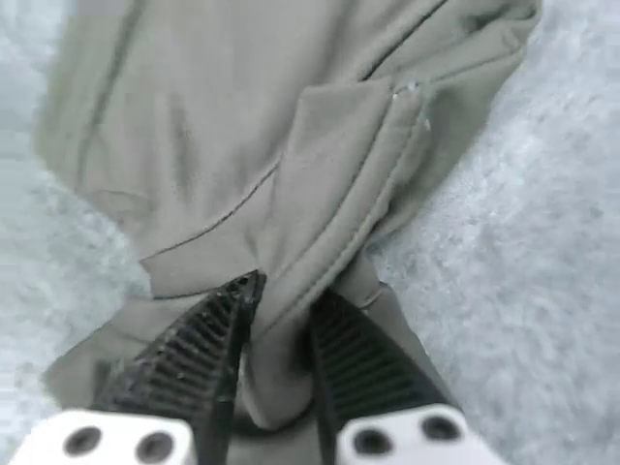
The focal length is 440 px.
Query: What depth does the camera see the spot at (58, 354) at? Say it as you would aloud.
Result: one hundred eighty-nine millimetres
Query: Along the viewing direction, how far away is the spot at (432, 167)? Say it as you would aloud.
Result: one hundred thirty-seven millimetres
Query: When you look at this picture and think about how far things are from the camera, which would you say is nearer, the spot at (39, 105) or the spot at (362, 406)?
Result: the spot at (362, 406)
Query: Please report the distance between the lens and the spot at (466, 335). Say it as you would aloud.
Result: one hundred sixty-nine millimetres
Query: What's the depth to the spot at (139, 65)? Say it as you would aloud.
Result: one hundred forty-seven millimetres
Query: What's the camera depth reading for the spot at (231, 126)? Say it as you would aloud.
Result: one hundred forty-four millimetres
